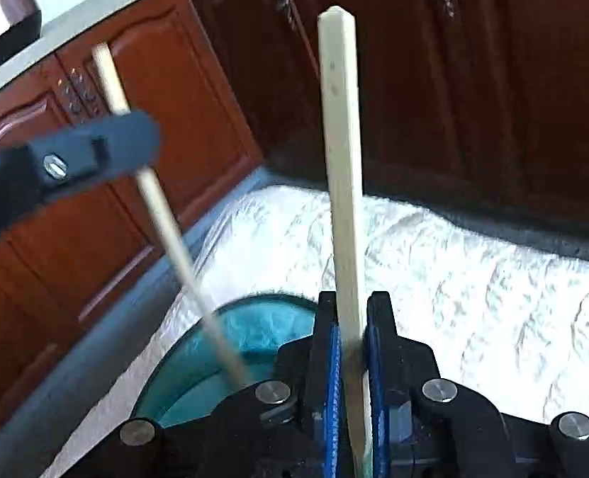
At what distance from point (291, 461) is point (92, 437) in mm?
328

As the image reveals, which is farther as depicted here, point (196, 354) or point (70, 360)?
point (70, 360)

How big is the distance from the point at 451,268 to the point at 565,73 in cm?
59.1

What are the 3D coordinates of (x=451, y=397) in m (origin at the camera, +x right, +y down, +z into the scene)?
(0.030, 0.032, 0.079)

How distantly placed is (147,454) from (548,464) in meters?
0.074

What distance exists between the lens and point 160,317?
1.237 m

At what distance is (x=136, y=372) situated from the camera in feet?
1.139

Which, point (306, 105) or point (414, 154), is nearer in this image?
point (414, 154)

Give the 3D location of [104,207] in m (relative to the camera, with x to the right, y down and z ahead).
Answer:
(-0.528, -0.078, 1.137)

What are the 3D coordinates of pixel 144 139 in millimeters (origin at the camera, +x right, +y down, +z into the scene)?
(-50, -32, 136)

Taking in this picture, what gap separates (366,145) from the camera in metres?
1.097

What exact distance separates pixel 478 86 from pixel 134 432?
2.763 ft

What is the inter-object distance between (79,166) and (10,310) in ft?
3.866

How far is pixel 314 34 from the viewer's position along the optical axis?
3.043 feet

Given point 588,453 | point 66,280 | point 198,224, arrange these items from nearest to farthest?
point 588,453, point 66,280, point 198,224

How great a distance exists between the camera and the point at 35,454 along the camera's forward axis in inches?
40.02

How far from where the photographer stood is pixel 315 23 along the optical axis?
90.2 cm

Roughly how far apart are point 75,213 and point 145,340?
403 millimetres

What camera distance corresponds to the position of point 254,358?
0.559 feet

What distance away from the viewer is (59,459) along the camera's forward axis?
31.3 cm

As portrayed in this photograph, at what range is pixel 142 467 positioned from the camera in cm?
6.9

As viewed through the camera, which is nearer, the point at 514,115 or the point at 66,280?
the point at 514,115

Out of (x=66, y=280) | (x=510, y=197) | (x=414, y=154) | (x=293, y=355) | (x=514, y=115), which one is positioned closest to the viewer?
(x=293, y=355)
